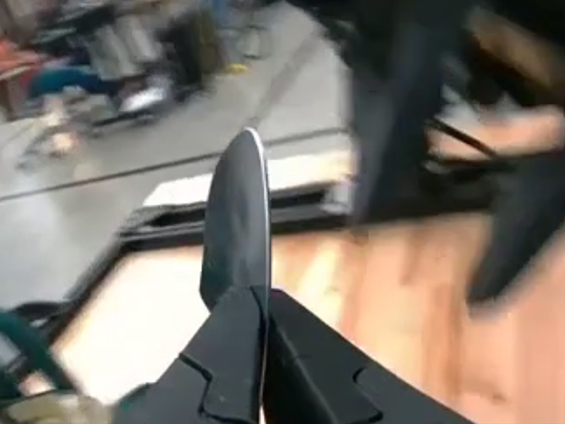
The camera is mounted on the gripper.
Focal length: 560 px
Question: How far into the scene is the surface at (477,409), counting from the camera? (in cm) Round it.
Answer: Roughly 37 centimetres from the viewpoint.

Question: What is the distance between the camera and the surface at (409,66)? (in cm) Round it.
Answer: It's 15 centimetres away.

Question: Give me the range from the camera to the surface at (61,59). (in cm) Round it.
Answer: The camera is 435 centimetres from the surface at (61,59).

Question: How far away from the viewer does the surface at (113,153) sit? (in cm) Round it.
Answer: Close to 392 centimetres.

